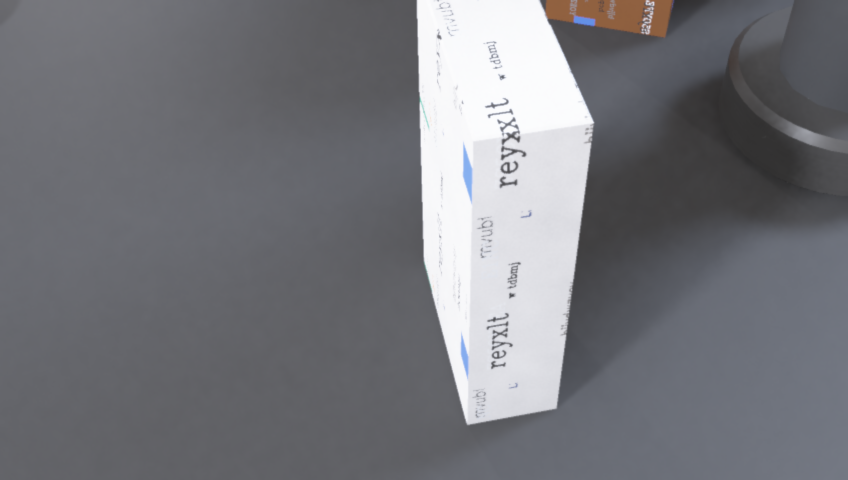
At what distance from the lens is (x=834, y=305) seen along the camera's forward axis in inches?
19.24

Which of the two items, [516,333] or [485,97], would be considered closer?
[485,97]

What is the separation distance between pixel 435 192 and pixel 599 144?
15.3 centimetres

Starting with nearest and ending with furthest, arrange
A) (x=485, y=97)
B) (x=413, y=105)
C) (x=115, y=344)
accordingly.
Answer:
(x=485, y=97), (x=115, y=344), (x=413, y=105)

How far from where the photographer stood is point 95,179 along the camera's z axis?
548mm

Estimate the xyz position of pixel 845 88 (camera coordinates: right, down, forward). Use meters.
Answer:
(0.193, -0.069, 0.510)

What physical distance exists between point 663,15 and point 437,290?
8.88 inches

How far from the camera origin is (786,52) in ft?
1.740

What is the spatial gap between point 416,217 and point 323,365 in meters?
0.093

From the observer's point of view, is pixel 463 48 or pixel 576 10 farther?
pixel 576 10

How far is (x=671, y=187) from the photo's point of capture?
0.538 meters

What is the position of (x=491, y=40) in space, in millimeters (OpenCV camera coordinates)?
(22, -65, 362)

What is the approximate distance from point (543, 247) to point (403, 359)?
119 mm

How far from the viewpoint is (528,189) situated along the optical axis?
1.159 ft

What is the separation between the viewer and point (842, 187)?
0.522m

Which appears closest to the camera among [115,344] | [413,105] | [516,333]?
[516,333]

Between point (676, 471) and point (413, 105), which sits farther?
point (413, 105)

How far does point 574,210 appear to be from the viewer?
365 mm

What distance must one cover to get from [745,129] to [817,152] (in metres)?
0.038

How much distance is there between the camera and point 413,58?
60.5cm

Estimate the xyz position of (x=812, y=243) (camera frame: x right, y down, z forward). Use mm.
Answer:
(178, 2, 513)

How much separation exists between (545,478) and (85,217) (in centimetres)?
25.2

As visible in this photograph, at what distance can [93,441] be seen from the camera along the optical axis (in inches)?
17.72
